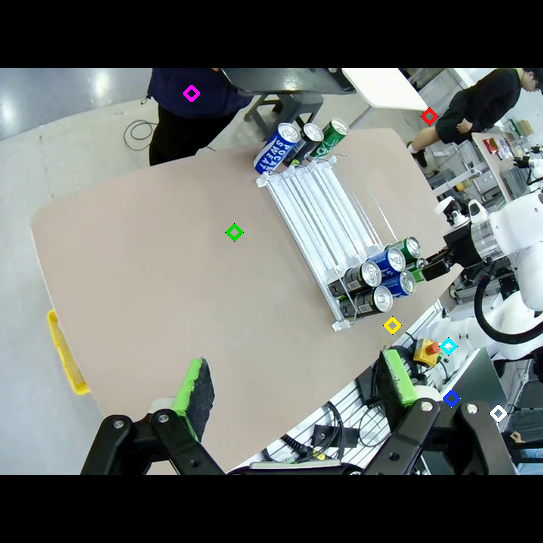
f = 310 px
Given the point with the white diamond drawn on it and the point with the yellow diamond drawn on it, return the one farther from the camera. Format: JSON {"value": "point with the white diamond drawn on it"}
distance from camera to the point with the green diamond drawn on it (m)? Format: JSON {"value_m": 0.613}
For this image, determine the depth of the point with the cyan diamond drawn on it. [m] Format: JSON {"value_m": 0.919}
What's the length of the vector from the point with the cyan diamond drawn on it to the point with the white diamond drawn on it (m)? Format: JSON {"value_m": 0.574}
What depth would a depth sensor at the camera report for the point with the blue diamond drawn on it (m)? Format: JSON {"value_m": 0.903}
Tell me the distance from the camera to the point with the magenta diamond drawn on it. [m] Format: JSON {"value_m": 0.668}
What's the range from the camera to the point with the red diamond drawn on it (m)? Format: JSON {"value_m": 3.149}
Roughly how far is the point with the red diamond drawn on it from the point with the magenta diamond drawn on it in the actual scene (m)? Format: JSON {"value_m": 3.651}
